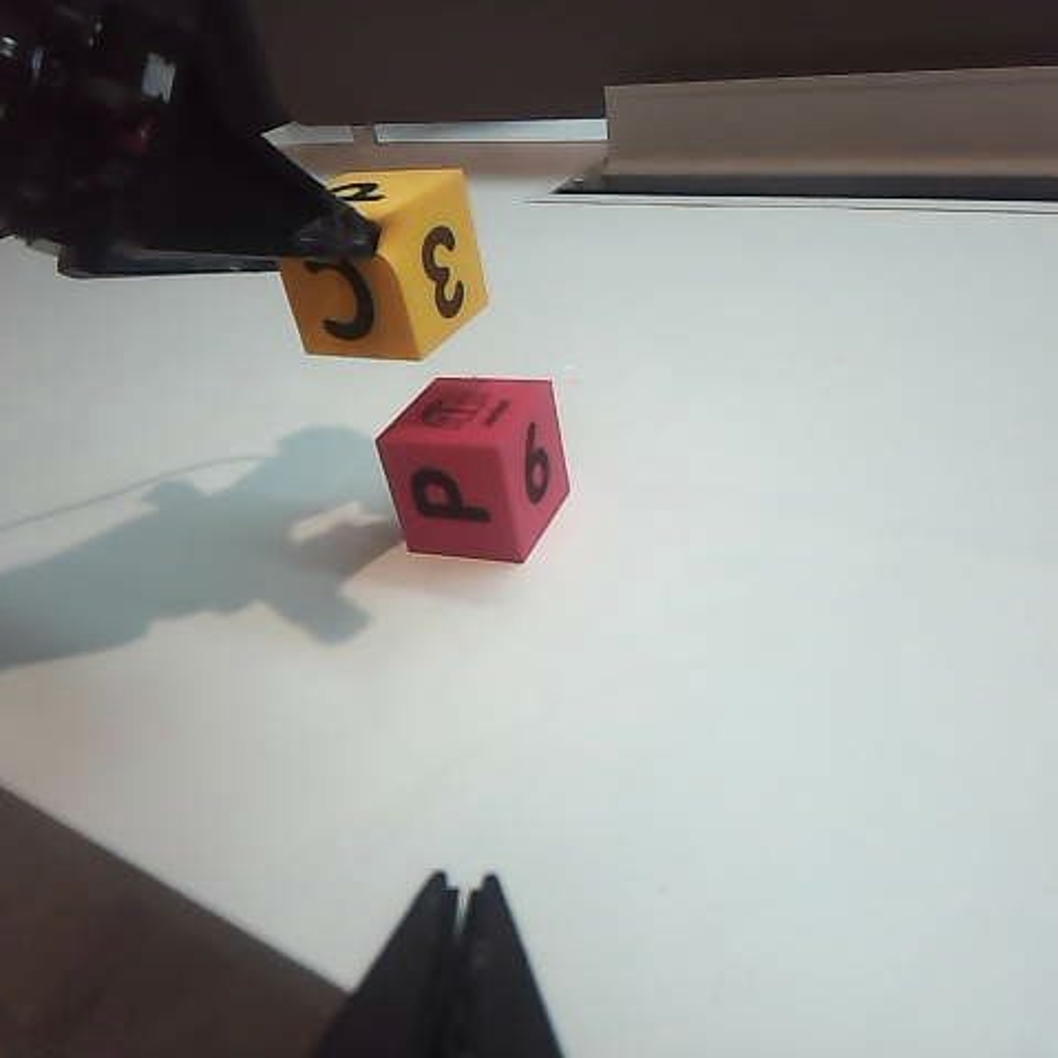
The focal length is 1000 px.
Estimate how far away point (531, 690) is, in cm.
31.4
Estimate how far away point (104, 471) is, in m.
0.48
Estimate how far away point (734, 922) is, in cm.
23.8
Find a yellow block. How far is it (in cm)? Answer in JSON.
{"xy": [394, 305], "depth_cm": 33.0}
